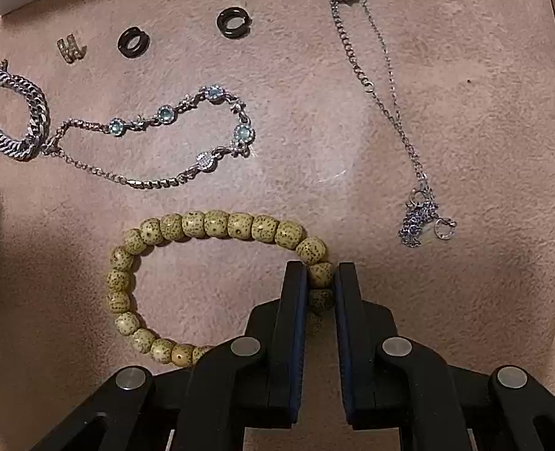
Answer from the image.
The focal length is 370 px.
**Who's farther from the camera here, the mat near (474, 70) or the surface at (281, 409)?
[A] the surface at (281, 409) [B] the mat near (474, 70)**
[B] the mat near (474, 70)

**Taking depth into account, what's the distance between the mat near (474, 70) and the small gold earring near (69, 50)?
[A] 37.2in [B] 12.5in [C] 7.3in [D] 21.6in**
[C] 7.3in

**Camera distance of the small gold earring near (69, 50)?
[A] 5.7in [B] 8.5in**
[A] 5.7in

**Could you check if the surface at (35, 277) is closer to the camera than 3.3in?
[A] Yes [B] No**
[B] No

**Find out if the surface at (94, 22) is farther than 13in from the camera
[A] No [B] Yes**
[A] No

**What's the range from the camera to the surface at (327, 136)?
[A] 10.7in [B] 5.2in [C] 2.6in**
[B] 5.2in

